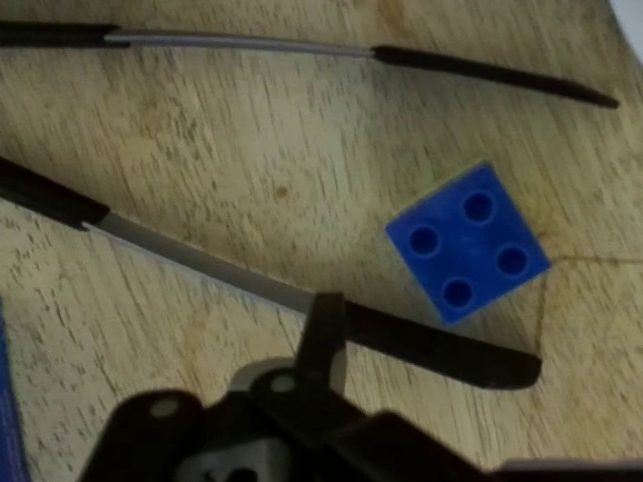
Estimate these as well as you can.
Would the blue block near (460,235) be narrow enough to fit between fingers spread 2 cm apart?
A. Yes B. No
B.
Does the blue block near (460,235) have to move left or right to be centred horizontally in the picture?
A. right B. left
B.
